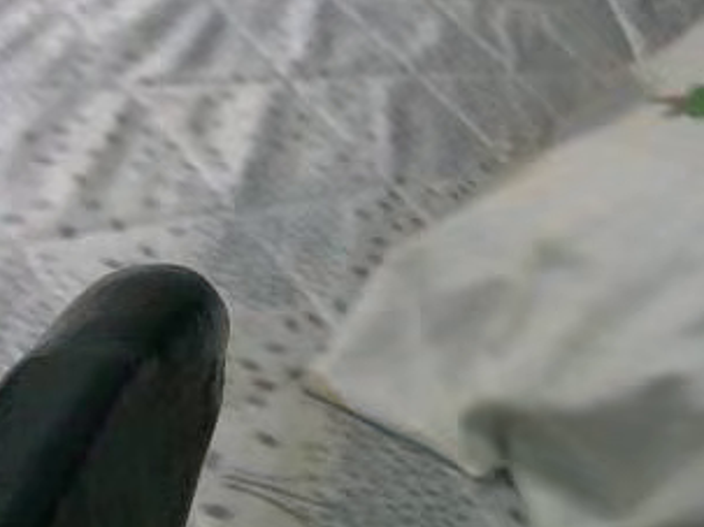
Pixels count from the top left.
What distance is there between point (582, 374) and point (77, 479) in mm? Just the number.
282
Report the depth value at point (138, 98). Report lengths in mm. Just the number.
478
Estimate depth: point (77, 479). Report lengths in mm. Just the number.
67
